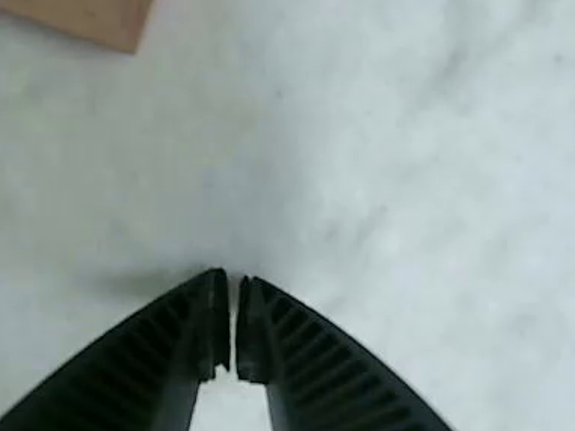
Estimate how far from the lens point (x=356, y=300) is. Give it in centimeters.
12.4 cm.
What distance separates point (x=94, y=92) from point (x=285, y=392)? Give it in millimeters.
55 mm.
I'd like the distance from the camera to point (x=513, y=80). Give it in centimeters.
11.7 cm.
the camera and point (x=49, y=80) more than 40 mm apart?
Yes.
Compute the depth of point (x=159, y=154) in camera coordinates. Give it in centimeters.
11.2 cm.
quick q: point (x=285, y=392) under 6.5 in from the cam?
Yes.
